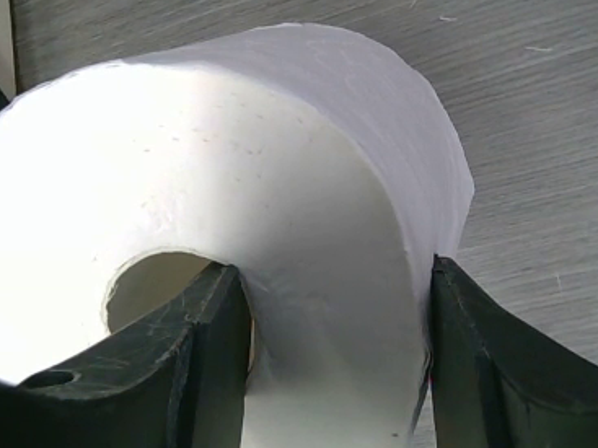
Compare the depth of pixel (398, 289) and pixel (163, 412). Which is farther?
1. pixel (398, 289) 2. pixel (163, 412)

1

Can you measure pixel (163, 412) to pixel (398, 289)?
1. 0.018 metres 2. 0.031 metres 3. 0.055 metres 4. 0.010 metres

3

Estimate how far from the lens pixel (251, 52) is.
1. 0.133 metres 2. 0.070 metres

1

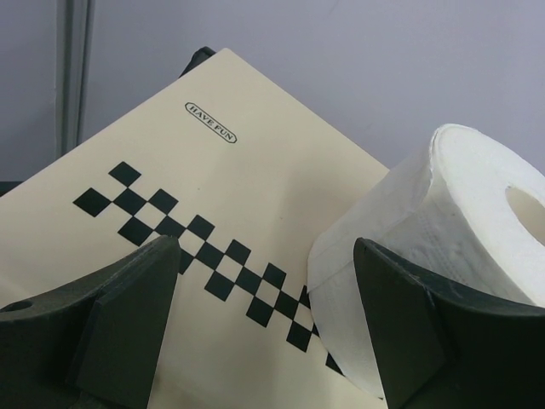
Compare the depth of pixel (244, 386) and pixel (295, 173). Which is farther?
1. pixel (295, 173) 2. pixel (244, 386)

1

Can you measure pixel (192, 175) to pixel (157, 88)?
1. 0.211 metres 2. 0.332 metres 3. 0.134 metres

2

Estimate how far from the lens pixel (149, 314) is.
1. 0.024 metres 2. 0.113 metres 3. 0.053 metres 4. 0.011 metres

2

